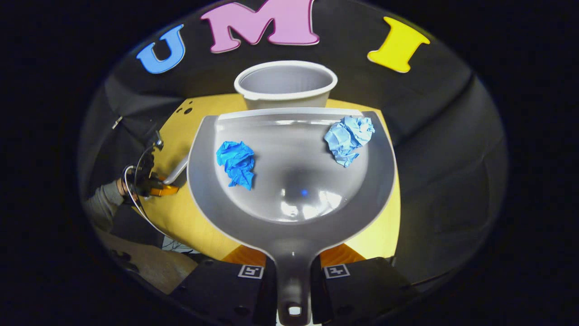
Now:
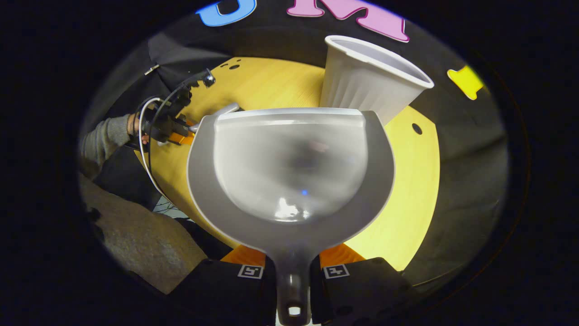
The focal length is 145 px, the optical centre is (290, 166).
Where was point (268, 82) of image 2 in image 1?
hidden
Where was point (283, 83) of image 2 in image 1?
hidden
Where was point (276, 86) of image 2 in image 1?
hidden
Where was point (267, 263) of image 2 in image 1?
on the gripper
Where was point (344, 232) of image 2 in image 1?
on the gripper
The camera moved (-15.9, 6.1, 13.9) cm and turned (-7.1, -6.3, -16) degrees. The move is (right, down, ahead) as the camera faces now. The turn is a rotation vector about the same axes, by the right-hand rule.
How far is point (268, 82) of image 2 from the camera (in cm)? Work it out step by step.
Same point in image 1: hidden, so can't triangulate
Depth by eye ≈ 46.6 cm
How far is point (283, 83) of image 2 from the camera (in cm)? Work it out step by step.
Same point in image 1: hidden, so can't triangulate
Depth by eye ≈ 45.7 cm
